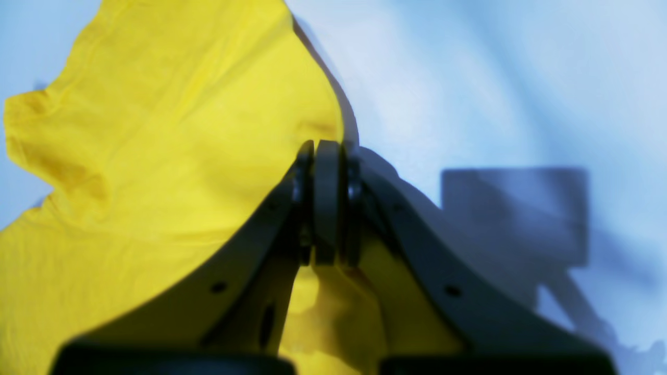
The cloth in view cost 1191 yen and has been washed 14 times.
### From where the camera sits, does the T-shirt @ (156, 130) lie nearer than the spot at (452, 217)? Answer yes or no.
No

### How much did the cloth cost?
1191 yen

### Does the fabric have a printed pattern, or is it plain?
The fabric is plain, with soft creases and folds.

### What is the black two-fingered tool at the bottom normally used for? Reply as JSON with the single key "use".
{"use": "gripping and picking up objects"}

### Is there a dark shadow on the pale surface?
Yes, on the right side.

